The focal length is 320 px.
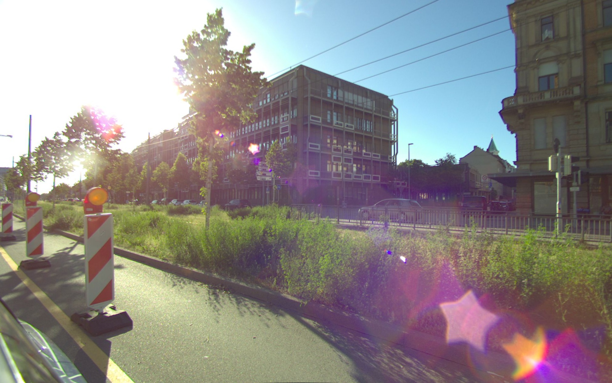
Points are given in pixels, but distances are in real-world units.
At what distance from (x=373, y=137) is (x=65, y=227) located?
49.9 m

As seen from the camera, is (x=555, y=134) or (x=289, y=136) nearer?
(x=555, y=134)

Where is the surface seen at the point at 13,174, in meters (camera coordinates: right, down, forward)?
(-40.38, -2.12, 44.69)

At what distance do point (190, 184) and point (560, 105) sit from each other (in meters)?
54.3

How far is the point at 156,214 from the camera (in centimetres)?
2880

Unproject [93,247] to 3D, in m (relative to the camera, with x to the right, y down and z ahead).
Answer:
(-6.19, 1.65, 9.49)

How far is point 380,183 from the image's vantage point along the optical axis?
2283 inches

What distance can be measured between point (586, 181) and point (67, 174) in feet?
108

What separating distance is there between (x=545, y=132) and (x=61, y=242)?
29.8m

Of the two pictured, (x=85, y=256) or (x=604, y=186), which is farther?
(x=604, y=186)

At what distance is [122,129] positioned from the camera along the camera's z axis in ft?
51.9

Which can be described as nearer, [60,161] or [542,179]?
[60,161]

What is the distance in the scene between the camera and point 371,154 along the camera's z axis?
5662 centimetres

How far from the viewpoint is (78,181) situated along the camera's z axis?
2985 inches

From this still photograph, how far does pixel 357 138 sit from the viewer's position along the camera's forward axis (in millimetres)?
56007

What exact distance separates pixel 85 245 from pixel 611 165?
29.7 m

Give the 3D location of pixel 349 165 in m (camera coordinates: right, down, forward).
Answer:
(7.96, -4.05, 52.66)

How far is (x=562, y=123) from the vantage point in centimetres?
2305

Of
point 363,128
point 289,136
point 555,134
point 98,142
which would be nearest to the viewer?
point 98,142

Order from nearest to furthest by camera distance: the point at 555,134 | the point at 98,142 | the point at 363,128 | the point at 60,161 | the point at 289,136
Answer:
the point at 98,142 → the point at 60,161 → the point at 555,134 → the point at 289,136 → the point at 363,128

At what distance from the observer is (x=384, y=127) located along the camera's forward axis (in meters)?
61.3

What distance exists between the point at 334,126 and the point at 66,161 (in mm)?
36574

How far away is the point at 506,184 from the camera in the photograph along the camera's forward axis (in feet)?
106
